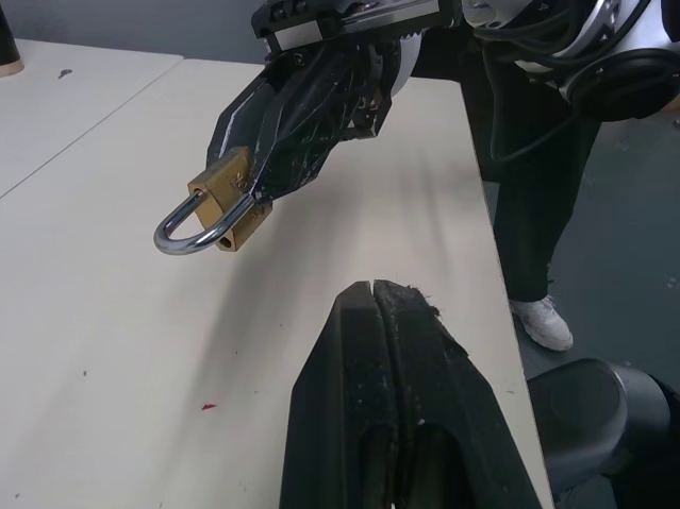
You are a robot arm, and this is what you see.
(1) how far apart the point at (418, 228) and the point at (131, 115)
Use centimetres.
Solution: Close to 31.9 centimetres.
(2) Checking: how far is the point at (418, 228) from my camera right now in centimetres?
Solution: Its depth is about 31.1 centimetres.
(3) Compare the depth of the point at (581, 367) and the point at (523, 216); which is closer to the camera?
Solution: Pretty sure it's the point at (581, 367).
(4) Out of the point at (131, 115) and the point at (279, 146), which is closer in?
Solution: Should be the point at (279, 146).
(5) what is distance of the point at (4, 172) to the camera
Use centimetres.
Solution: It's 33.2 centimetres away.
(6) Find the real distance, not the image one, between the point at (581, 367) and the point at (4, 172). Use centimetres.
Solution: Roughly 50.7 centimetres.
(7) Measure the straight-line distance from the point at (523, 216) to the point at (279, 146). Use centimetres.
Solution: They're about 86.0 centimetres apart.
